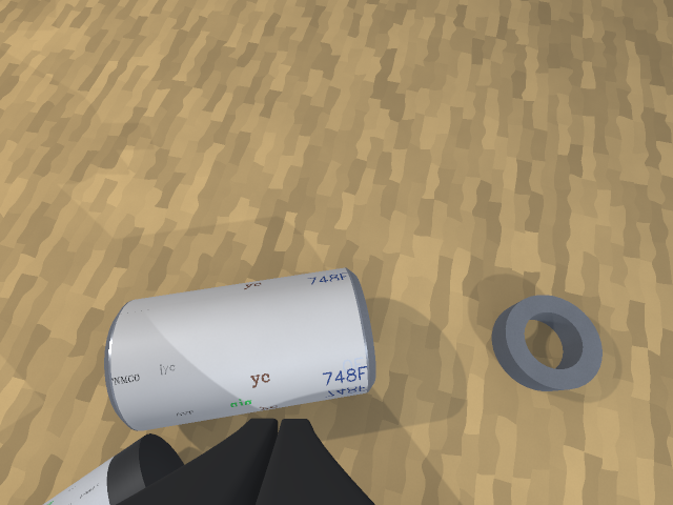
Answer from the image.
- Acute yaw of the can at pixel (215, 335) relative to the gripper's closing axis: 9 deg
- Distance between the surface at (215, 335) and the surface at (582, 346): 7.9 inches
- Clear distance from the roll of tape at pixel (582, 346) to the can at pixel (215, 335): 3.2 inches
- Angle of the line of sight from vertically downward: 23 deg
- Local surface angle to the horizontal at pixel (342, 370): 44 deg
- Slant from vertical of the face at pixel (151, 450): 0 deg
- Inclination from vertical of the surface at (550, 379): 90 deg
